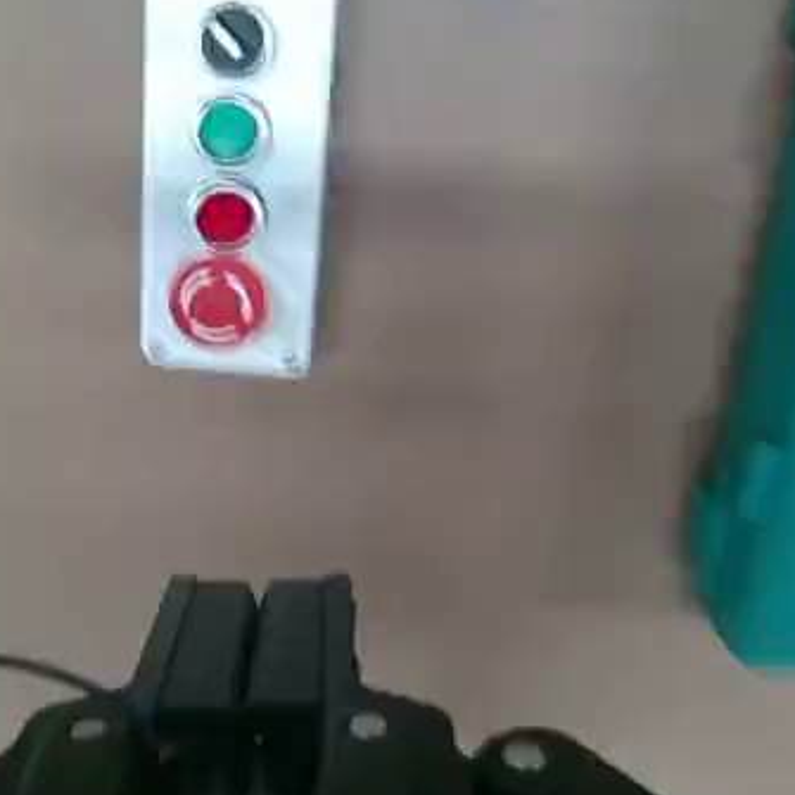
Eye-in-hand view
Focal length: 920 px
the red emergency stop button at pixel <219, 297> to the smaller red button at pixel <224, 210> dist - 3.5 centimetres
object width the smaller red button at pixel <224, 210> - 2.4 centimetres
